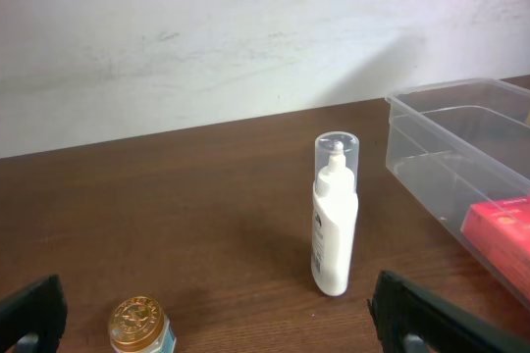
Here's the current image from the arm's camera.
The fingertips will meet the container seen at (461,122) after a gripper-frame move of 30.7 cm to the right, 4.2 cm down and 32.4 cm forward.
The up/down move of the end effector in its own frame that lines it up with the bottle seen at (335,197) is 4.0 cm down.
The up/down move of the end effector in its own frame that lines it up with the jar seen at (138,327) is 11.7 cm down.
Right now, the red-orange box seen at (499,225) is 27.6 cm from the gripper tips.
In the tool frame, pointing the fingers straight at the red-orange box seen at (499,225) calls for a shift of 22.5 cm to the right and 7.5 cm down.
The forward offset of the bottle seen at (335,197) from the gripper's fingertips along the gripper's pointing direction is 12.5 cm.
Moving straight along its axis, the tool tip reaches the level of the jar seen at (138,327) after 8.0 cm.
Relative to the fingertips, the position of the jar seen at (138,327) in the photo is lower.
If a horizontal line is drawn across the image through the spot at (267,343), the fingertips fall above it.
